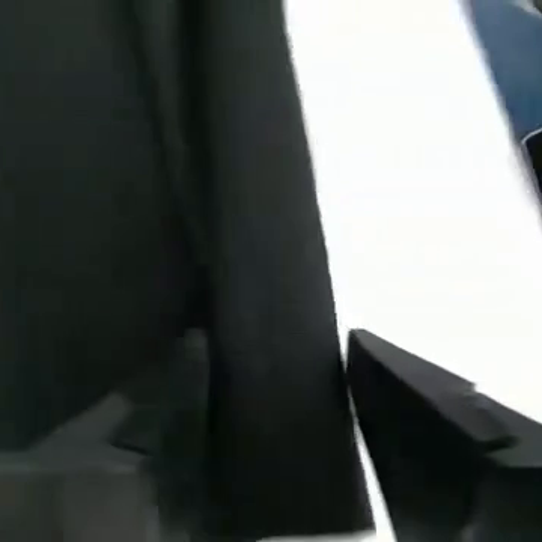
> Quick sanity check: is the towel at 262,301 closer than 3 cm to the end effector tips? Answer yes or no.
yes
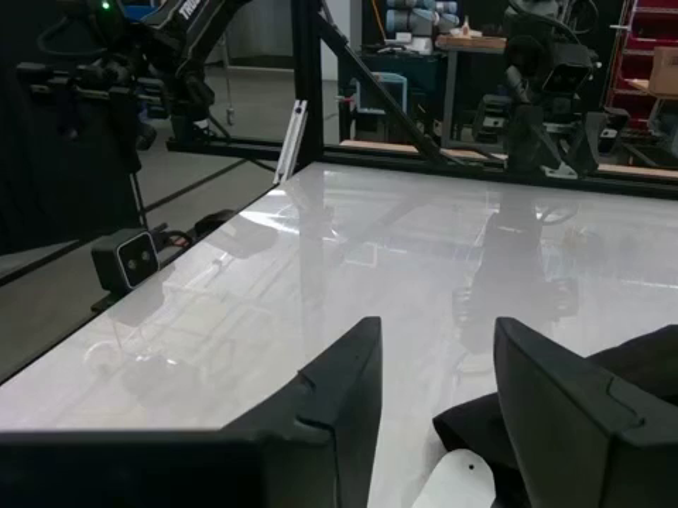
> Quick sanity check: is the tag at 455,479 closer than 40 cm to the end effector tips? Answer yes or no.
yes
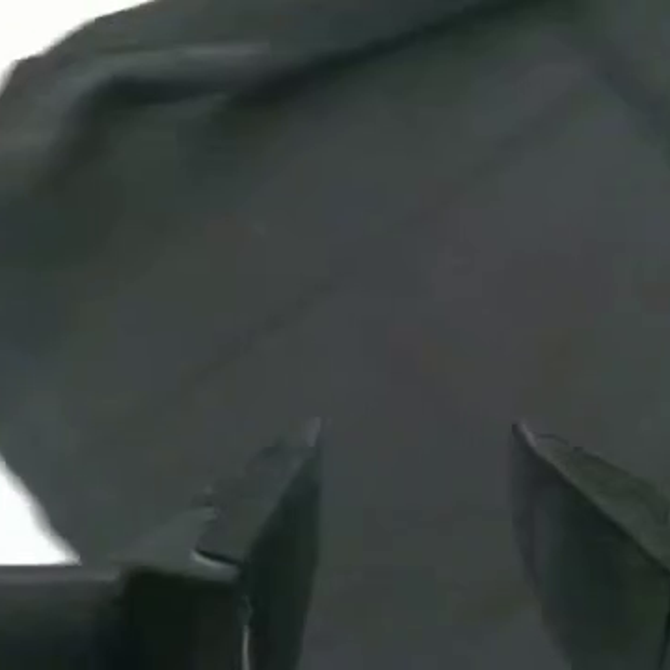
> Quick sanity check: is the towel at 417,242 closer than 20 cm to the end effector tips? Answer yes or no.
yes
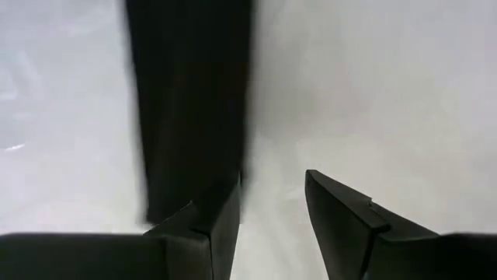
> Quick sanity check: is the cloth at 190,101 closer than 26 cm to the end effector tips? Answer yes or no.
yes
